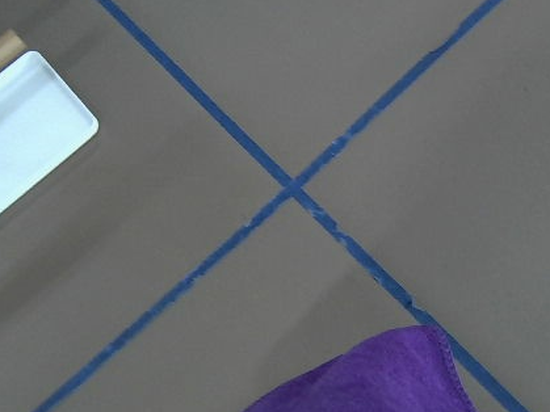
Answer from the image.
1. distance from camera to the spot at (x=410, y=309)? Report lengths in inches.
16.9
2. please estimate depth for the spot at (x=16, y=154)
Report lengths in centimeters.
53.8
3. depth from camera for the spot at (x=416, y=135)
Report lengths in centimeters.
47.6
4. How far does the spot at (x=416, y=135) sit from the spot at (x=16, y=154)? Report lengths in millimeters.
339
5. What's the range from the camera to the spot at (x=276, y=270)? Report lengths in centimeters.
45.8
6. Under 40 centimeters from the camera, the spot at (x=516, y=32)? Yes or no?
no
